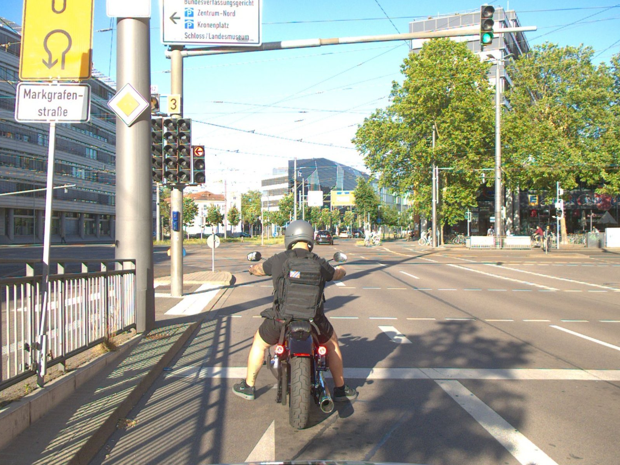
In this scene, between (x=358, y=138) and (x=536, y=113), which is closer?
(x=536, y=113)

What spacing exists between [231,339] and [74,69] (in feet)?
15.1

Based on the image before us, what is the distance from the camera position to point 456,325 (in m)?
10.4

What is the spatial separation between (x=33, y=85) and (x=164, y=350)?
3.35 m

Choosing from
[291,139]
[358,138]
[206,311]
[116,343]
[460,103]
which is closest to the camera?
[116,343]

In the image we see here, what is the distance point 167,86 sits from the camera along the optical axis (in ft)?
45.1

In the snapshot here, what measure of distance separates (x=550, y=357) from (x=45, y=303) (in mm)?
9045

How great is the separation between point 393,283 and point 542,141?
1954 inches

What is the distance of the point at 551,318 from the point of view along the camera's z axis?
37.5 feet

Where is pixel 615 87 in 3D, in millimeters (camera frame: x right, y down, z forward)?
(33841, -15269, 70239)

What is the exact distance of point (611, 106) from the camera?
67.6m

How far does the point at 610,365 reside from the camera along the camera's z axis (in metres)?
7.43

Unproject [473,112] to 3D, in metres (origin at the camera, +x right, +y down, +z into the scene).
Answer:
(16.10, -11.25, 61.95)

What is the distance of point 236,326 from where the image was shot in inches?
386

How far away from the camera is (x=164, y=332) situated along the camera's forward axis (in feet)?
27.8

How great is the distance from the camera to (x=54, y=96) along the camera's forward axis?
16.7 ft

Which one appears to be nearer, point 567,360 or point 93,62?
point 93,62

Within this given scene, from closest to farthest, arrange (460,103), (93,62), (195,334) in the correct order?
(93,62) → (195,334) → (460,103)

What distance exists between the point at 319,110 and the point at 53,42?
18.3m

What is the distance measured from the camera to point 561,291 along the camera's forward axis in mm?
16693

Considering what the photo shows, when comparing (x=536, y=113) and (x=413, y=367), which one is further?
(x=536, y=113)

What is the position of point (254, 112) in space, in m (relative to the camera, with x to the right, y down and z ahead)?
(-2.31, -4.67, 25.63)

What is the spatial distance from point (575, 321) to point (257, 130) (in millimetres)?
18346
